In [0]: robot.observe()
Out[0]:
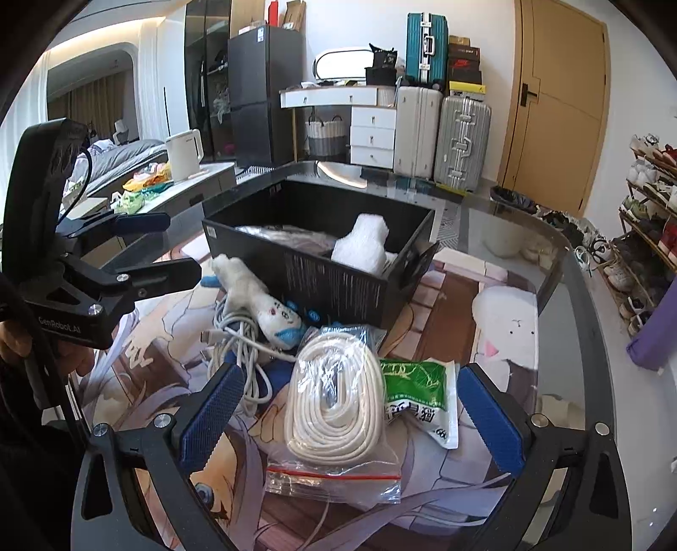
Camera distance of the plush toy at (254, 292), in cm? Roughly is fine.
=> 18
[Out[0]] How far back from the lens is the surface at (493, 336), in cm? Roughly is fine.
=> 21
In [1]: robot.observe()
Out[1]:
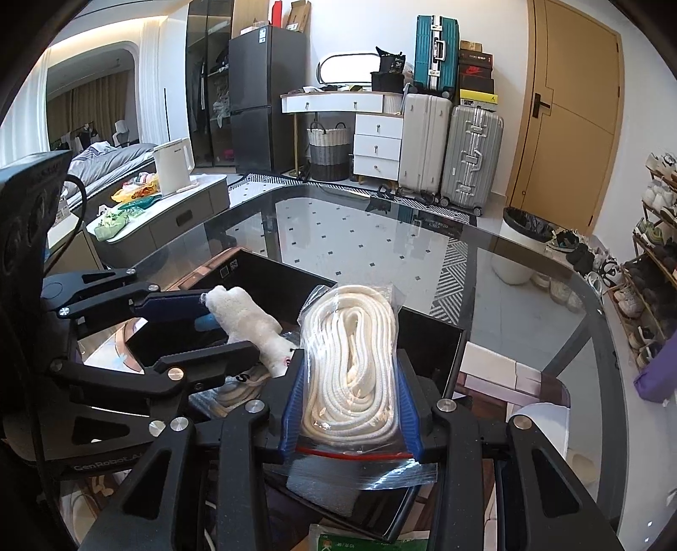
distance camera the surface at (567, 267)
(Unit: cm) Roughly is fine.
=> 36
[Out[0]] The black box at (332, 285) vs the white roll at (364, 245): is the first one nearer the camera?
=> Yes
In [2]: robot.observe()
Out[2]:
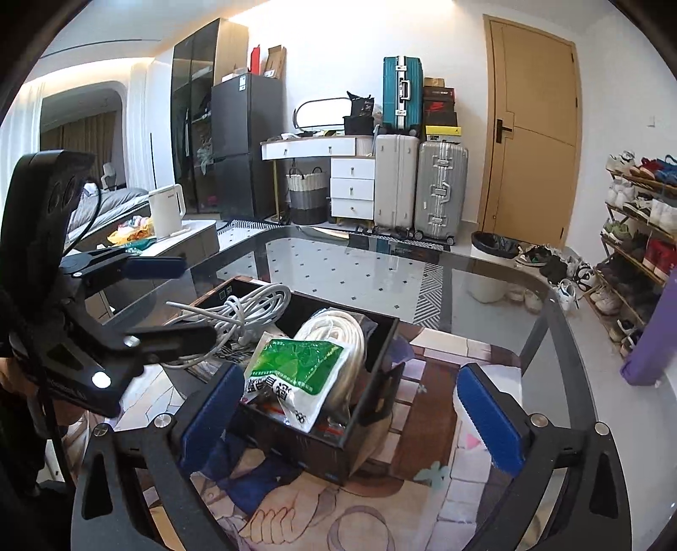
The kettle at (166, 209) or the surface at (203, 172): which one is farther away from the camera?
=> surface at (203, 172)
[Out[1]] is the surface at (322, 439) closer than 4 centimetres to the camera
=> No
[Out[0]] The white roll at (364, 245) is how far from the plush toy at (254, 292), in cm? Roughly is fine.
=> 9
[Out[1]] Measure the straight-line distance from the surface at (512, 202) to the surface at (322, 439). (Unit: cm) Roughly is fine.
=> 238
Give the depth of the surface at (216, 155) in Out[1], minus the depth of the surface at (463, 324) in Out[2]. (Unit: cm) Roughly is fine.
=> 189
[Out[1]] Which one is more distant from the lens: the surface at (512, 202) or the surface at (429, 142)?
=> surface at (512, 202)
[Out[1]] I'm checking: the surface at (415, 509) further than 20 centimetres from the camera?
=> No
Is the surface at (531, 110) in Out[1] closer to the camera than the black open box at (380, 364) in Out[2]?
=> No
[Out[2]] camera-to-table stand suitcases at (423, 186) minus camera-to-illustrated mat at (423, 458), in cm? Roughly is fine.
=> 150
